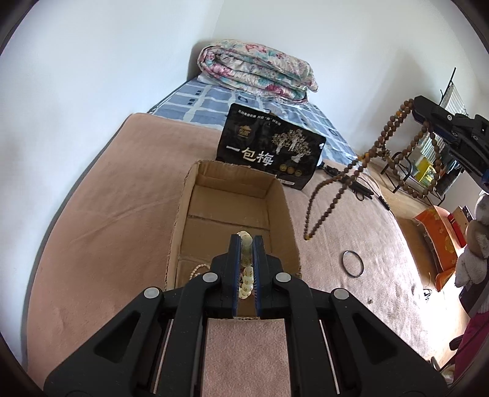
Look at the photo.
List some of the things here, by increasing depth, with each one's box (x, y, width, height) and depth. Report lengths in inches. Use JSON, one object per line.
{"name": "cardboard box", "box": [166, 161, 134, 156], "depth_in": 14.2}
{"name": "black snack bag", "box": [216, 104, 110, 86], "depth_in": 16.0}
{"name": "floral quilt", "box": [198, 39, 120, 65], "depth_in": 36.6}

